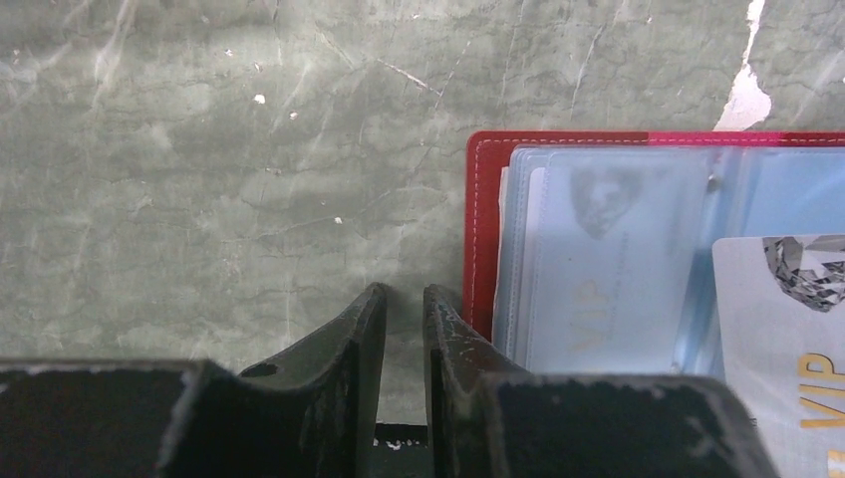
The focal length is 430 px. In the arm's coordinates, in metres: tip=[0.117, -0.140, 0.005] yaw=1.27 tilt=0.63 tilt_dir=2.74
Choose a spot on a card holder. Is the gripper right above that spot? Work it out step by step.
Card holder: pixel (620, 211)
Spot straight below the gripper: (403, 288)
Error right in the image ≈ 0.067 m
Error up in the image ≈ 0.030 m
Image right, in the arm's axes = (cos(yaw), sin(yaw)) = (cos(1.27), sin(1.27)) = (0.296, 0.955)
Image up, in the arm's axes = (-sin(yaw), cos(yaw)) = (-0.955, 0.296)
Move = error right × image right + error up × image up = 0.067 × (0.296, 0.955) + 0.030 × (-0.955, 0.296) = (-0.009, 0.073) m
Target = tip + move = (0.117, -0.140) + (-0.009, 0.073) = (0.108, -0.067) m
Distance to move = √((-0.009)² + 0.073²) = 0.074 m
Lined up (within 0.02 m)? 0.074 ≥ 0.02, so no
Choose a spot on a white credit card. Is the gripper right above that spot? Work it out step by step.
White credit card: pixel (778, 273)
Spot straight below the gripper: (403, 288)
Error right in the image ≈ 0.103 m
Error up in the image ≈ 0.017 m
Image right, in the arm's axes = (cos(yaw), sin(yaw)) = (cos(1.27), sin(1.27)) = (0.296, 0.955)
Image up, in the arm's axes = (-sin(yaw), cos(yaw)) = (-0.955, 0.296)
Move = error right × image right + error up × image up = 0.103 × (0.296, 0.955) + 0.017 × (-0.955, 0.296) = (0.014, 0.103) m
Target = tip + move = (0.117, -0.140) + (0.014, 0.103) = (0.131, -0.037) m
Distance to move = √(0.014² + 0.103²) = 0.104 m
Lined up (within 0.02 m)? 0.104 ≥ 0.02, so no
